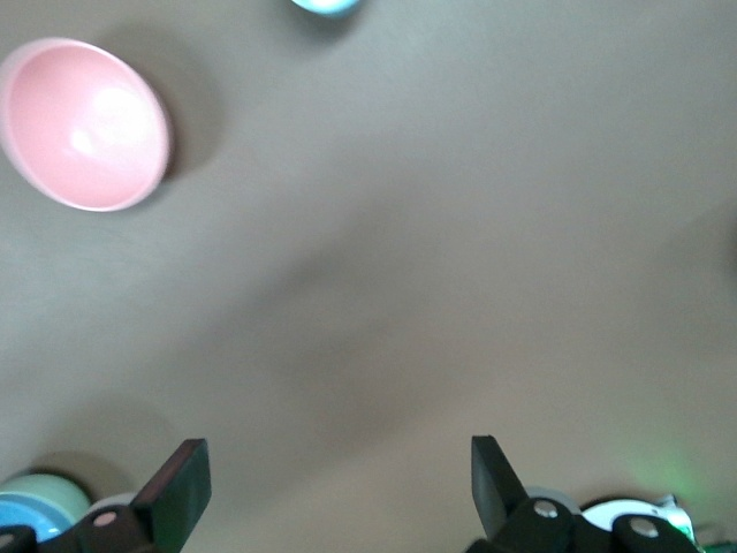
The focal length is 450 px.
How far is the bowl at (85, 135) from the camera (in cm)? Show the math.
Real size ~ 13.8 cm
Edges: (85, 43), (85, 209)
Size in the image = 209 - 43 = 166 px
Distance from the camera = focal length * real size / size in the image = 450 * 13.8 / 166 = 37.4 cm
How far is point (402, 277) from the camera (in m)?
0.47
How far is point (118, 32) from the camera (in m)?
0.39
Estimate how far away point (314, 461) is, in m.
0.56
